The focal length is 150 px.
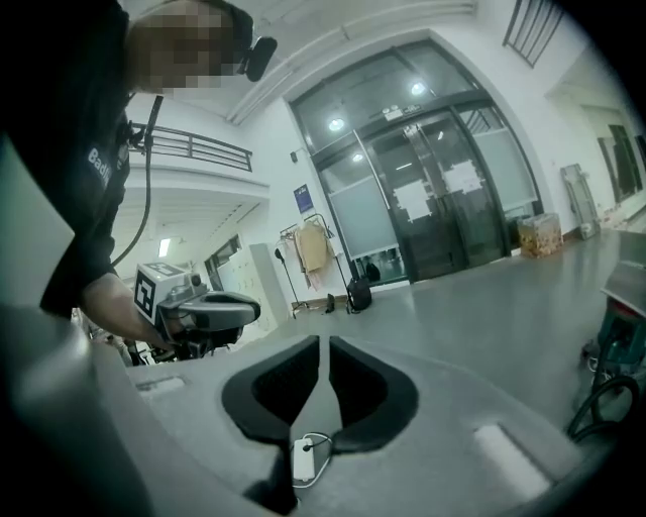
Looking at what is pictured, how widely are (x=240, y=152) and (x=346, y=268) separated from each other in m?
3.001

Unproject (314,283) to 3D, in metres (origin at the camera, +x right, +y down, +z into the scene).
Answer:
(-0.159, 0.362, 2.190)

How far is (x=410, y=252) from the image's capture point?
6.722ft

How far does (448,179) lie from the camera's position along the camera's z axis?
62.79 inches

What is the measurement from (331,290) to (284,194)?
5.960 feet

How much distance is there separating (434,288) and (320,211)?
6.249 ft

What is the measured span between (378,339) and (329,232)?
1416 millimetres

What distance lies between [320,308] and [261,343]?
1.075m

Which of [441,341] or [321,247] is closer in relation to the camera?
[441,341]

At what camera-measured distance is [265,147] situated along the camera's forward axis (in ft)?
8.119

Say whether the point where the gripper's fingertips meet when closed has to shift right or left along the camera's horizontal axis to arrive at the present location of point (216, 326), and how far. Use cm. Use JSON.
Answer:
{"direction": "left", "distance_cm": 12.4}

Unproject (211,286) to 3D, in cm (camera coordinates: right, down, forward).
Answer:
(-410.2, 100.5, 470.3)

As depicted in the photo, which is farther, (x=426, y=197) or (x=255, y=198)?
(x=255, y=198)

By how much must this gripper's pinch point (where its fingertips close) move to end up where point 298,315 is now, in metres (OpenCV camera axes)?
(-0.457, 0.927, 2.393)

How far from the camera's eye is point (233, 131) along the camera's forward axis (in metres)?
2.385

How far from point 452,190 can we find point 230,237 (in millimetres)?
4767

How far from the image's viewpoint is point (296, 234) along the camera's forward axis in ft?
6.978

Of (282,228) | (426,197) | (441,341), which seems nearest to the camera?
(441,341)

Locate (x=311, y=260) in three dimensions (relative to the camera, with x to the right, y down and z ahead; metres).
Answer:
(-0.188, 0.022, 2.039)

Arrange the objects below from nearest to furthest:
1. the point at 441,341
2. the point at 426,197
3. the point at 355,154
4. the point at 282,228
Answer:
the point at 441,341 < the point at 426,197 < the point at 355,154 < the point at 282,228

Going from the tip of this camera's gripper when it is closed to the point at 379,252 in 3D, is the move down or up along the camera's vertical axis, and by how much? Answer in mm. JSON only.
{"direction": "up", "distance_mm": 138}

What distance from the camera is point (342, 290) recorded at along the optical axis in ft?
7.659

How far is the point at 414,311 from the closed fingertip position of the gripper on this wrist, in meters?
1.659

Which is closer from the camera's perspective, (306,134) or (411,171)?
(411,171)

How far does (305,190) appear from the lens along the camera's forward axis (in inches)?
90.71

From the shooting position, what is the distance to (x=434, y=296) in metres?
1.485

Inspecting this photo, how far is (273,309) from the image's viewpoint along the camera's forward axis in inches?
100.95
